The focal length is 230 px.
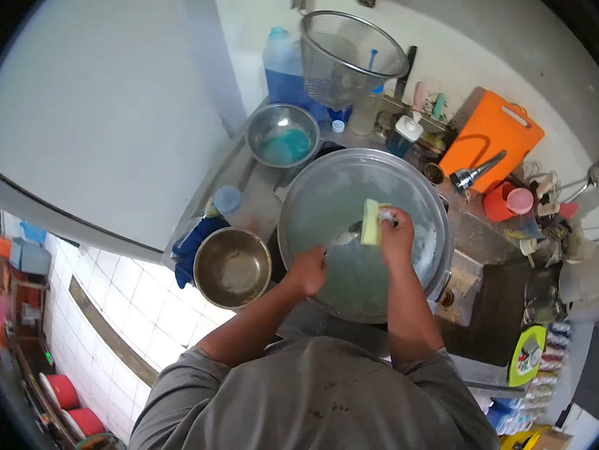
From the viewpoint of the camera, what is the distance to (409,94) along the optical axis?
1.786ft

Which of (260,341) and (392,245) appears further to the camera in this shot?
(392,245)

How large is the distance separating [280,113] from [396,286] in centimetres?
54.6

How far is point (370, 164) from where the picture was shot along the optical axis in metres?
0.652

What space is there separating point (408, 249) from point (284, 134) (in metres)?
0.493

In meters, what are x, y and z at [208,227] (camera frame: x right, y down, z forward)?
(-0.239, 0.007, 0.566)

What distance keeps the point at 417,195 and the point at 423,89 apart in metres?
0.326

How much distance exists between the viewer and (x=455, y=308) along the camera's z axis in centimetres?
82.0

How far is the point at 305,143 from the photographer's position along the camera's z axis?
66.2 centimetres

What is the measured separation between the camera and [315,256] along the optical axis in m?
0.498

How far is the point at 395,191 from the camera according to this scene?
0.648 m

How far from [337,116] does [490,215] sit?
2.082 feet

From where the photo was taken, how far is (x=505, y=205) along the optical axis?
50.6 cm

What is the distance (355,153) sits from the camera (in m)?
0.638

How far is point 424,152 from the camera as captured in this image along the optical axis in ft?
2.124

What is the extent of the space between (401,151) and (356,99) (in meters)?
0.224

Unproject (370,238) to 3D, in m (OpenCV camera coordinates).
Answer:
(0.154, 0.029, 0.483)

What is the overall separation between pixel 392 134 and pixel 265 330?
25.66 inches

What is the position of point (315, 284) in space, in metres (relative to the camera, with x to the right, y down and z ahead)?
(0.031, 0.118, 0.444)
